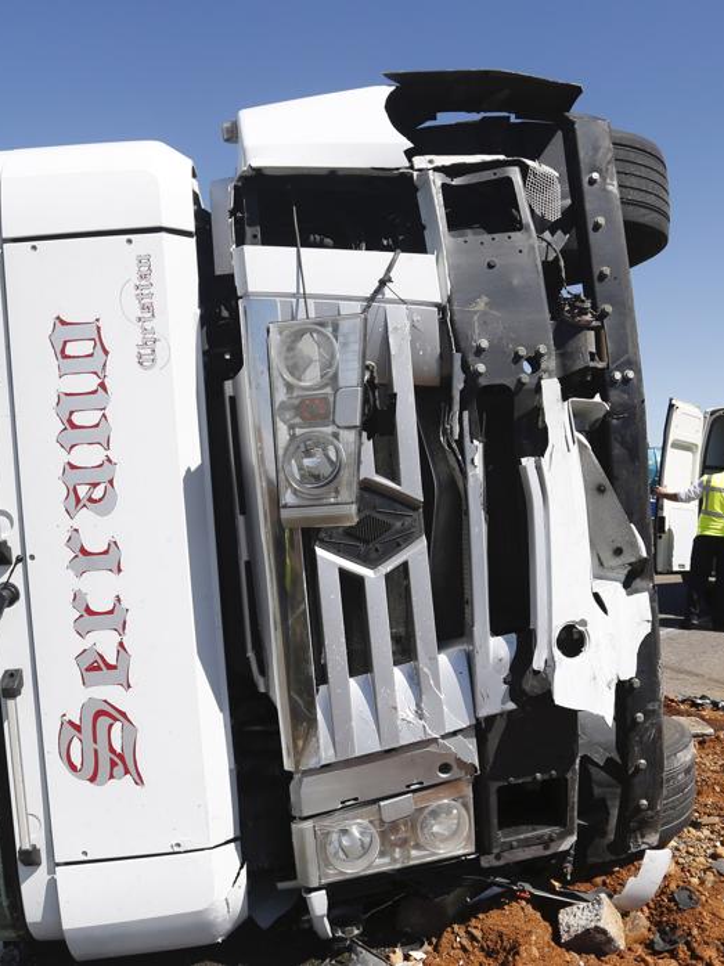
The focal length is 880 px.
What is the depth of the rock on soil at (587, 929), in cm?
243.4
